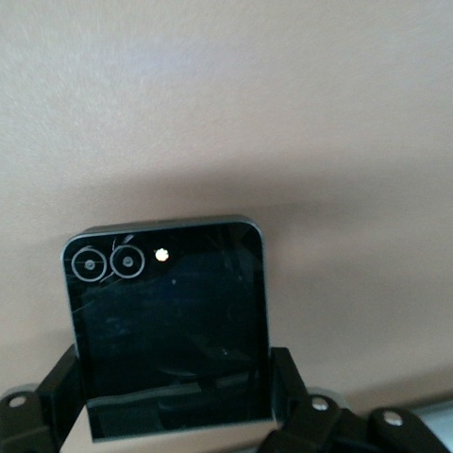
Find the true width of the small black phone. 7.3 cm.
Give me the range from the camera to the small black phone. 13.8 cm.
